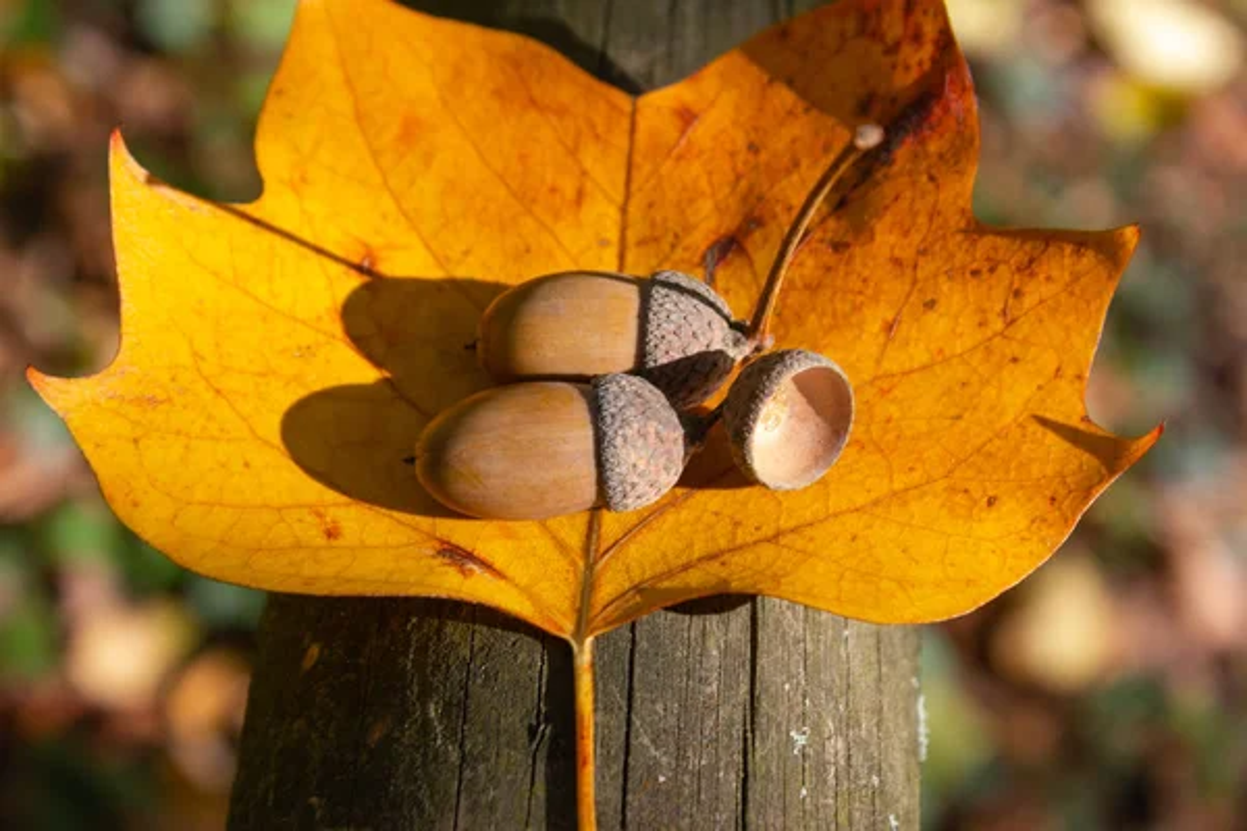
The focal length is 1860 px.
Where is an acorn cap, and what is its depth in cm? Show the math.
Location: (788, 418)
Edges: (767, 487), (809, 352)
Size in pixels = sqrt((809 - 767)**2 + (487 - 352)**2) = 141 px
Real size ~ 1.6 cm
Depth = focal length * real size / size in pixels = 1860 * 1.6 / 141 = 21.1 cm
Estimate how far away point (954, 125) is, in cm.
22.1
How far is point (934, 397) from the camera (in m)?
0.218
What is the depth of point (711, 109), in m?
0.233
